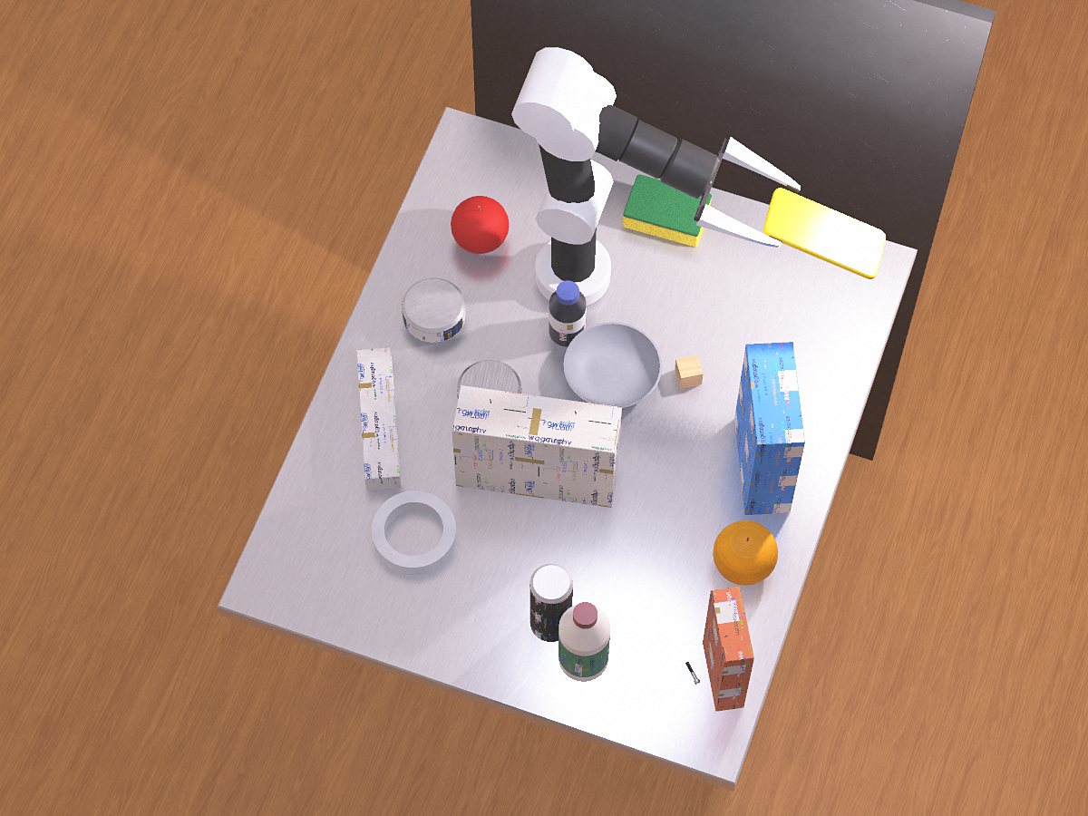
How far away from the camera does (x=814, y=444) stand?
3.22m

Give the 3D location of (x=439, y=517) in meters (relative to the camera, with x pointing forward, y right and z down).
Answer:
(3.155, -0.135, 0.141)

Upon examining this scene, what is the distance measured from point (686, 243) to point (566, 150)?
403 millimetres

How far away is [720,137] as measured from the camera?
11.585 ft

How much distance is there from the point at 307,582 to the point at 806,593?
1228 millimetres

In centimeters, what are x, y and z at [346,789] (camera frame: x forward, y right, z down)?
(394.6, -31.8, 61.6)

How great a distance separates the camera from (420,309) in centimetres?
327.4

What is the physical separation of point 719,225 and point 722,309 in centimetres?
33.9

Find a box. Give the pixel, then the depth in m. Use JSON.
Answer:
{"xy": [727, 648], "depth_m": 2.908}

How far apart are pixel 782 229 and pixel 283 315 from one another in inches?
60.45

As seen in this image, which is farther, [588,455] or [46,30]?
[46,30]

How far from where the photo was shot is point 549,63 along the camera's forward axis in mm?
2945

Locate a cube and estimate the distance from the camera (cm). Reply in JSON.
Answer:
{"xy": [688, 372], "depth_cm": 323.7}

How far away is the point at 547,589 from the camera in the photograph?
9.778 feet

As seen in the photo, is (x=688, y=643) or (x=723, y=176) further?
(x=723, y=176)

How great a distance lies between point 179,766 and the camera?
3.96 metres

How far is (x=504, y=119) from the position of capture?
145.34 inches

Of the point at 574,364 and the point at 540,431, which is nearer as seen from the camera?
the point at 540,431

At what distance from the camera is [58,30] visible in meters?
4.63
